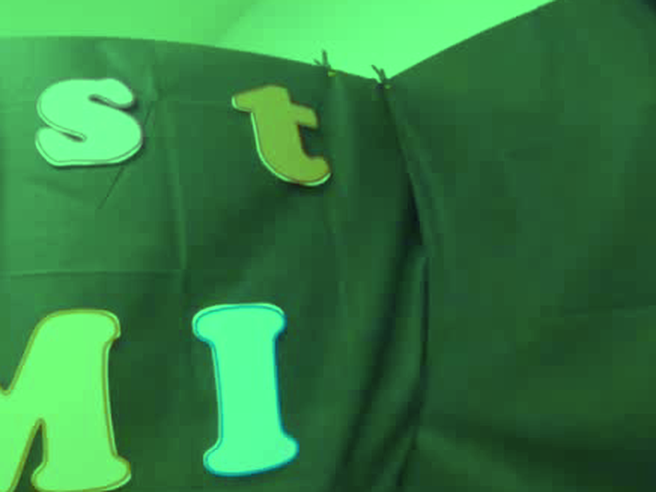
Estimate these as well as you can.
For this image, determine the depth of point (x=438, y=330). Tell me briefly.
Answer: Close to 1018 mm.
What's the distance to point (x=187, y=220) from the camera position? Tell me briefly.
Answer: About 821 mm.
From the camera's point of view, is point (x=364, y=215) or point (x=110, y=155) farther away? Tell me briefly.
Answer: The farther one is point (x=364, y=215).
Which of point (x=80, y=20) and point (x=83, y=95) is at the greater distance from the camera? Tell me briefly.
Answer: That's point (x=80, y=20).
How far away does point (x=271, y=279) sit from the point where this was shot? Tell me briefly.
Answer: Its depth is about 873 mm.
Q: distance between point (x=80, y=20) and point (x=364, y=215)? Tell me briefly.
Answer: Best guess: 1877 mm.
